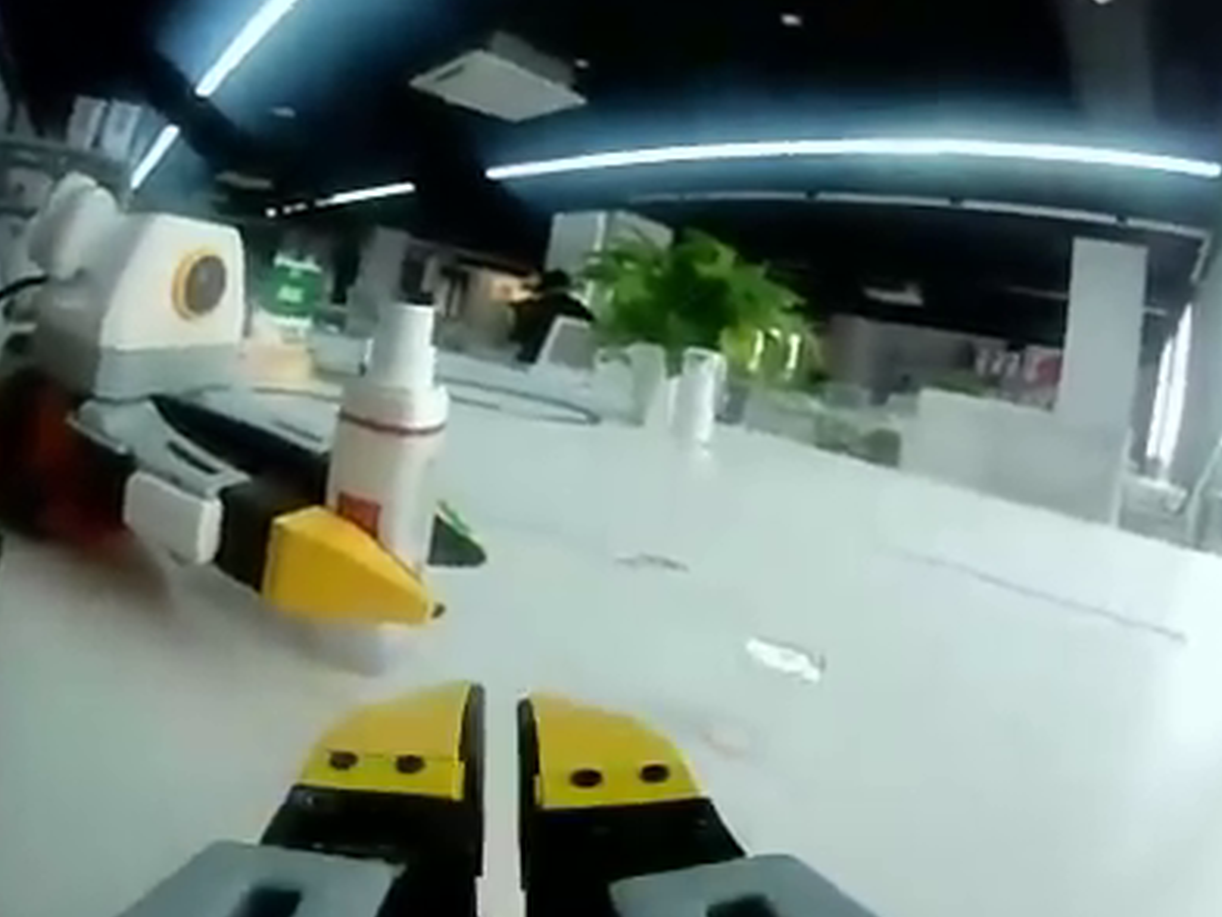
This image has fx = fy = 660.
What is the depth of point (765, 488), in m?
0.666
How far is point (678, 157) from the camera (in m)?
4.392
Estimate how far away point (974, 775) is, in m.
0.153
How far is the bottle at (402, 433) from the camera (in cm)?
19.3
